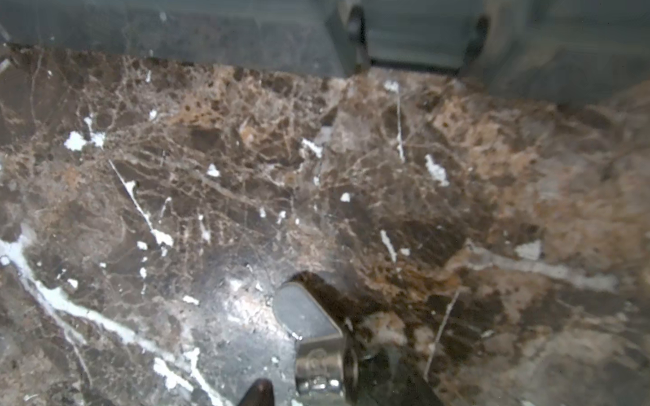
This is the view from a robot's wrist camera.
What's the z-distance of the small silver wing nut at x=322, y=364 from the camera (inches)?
3.4 inches
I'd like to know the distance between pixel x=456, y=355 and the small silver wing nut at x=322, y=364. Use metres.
0.044 metres
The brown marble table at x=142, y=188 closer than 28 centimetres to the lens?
yep
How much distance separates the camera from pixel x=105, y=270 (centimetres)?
13.2 centimetres
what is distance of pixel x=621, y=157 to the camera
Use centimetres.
8.1 centimetres
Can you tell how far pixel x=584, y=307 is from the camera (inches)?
3.3 inches
